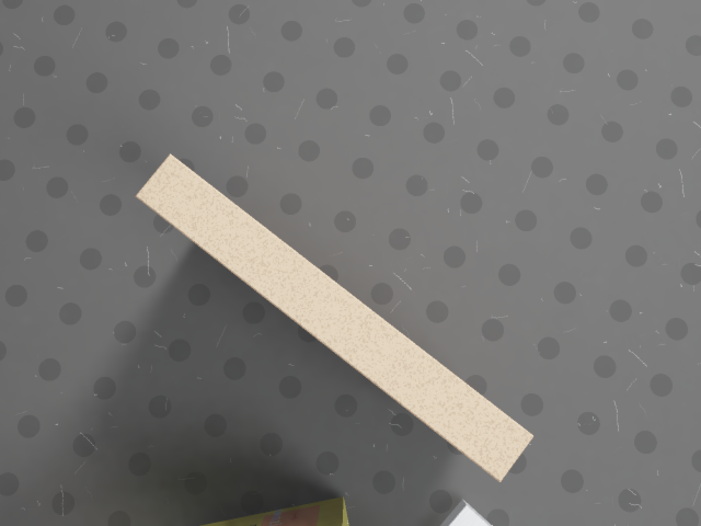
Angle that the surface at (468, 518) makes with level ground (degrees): 1
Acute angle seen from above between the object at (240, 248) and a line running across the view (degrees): 38
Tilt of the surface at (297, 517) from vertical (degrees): 0
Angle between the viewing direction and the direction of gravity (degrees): 5
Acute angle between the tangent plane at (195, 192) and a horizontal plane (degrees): 0
